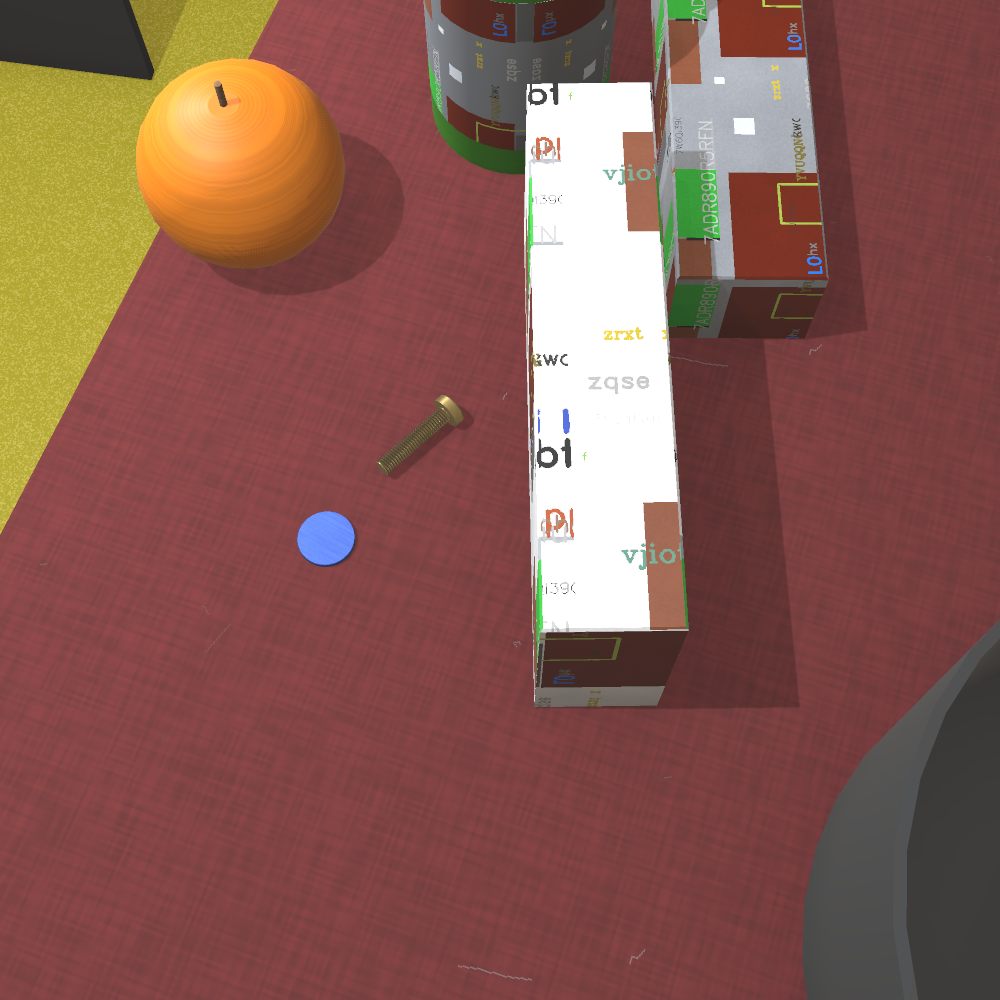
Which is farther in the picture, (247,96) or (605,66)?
(605,66)

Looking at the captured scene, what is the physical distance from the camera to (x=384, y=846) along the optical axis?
1.377 ft

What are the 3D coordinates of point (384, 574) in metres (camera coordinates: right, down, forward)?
(-0.039, 0.025, 0.453)

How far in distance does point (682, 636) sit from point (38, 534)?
0.749 ft

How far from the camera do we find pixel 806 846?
0.419 m

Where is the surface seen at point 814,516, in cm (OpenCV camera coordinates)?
(10.7, 0.6, 46.1)

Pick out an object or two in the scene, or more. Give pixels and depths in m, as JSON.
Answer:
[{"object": "coin", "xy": [326, 539], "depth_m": 0.456}]

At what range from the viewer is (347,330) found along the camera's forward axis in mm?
489

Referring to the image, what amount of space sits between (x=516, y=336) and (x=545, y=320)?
95 millimetres

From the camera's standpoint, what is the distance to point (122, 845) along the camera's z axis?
1.378 feet

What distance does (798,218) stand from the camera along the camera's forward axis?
45.8 centimetres

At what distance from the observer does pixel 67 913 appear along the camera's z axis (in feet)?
1.353

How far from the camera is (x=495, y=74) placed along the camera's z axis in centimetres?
46.3

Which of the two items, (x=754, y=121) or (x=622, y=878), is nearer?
(x=622, y=878)

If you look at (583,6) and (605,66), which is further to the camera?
(605,66)

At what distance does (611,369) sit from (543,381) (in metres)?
0.020

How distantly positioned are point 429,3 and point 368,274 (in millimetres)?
97

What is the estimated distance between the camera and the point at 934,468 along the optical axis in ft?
1.533
